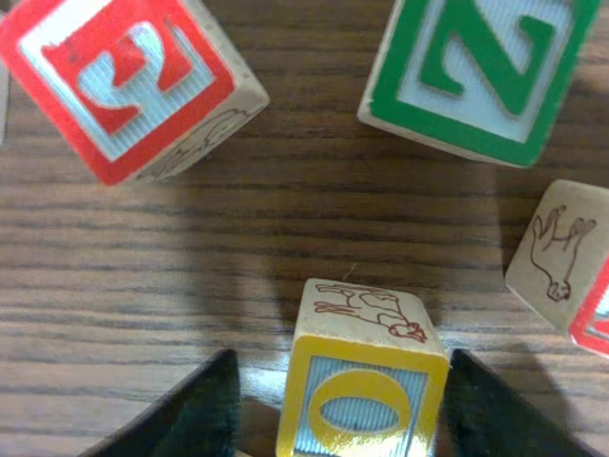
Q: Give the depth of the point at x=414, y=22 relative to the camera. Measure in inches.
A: Looks like 2.5 in.
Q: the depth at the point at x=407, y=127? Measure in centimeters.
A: About 6.6 cm.
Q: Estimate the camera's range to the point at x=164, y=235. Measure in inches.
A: 4.2 in from the camera.
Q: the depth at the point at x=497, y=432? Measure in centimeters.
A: I'd say 6.1 cm.
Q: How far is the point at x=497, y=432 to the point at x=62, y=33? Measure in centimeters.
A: Close to 9.2 cm.
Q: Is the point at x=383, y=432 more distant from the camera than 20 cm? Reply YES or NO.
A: NO
